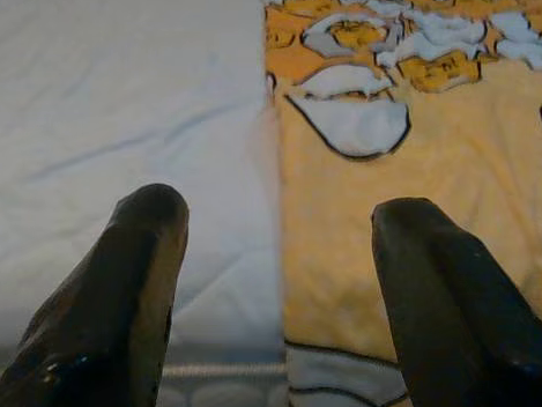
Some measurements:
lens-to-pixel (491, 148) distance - 18 in
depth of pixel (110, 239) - 3 in
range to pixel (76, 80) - 26 in
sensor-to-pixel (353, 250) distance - 15 in
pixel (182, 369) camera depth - 15 in
